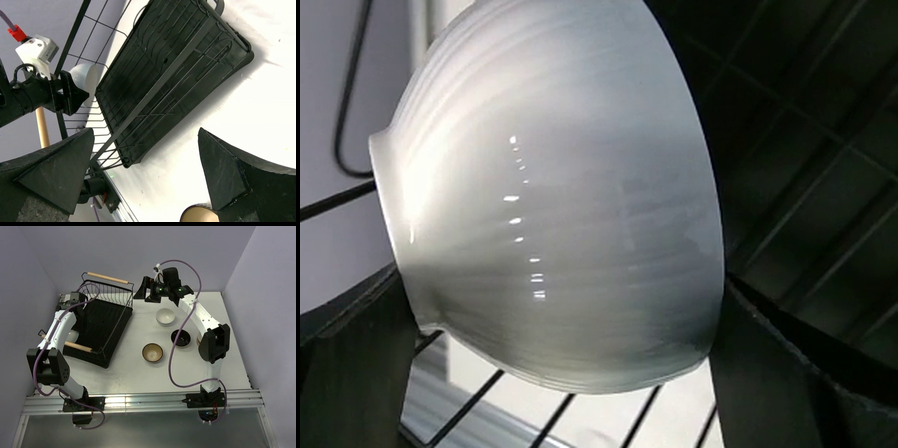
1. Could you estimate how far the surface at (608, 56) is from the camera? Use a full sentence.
The surface at (608, 56) lies at roughly 11.6 cm from the camera.
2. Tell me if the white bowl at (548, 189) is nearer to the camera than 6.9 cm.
No.
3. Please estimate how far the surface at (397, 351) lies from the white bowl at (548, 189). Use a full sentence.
The distance from the surface at (397, 351) to the white bowl at (548, 189) is 4.9 cm.
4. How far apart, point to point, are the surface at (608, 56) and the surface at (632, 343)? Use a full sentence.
The vector from the surface at (608, 56) to the surface at (632, 343) has a length of 5.9 cm.
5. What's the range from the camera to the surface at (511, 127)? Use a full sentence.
The range from the camera to the surface at (511, 127) is 11.4 cm.
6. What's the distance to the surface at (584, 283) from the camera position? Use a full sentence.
By my estimate, the surface at (584, 283) is 11.5 cm from the camera.
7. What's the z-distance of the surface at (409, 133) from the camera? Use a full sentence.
The scene depth at the surface at (409, 133) is 12.8 cm.
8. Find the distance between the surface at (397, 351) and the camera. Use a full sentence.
Relative to the camera, the surface at (397, 351) sits at a depth of 12.3 cm.
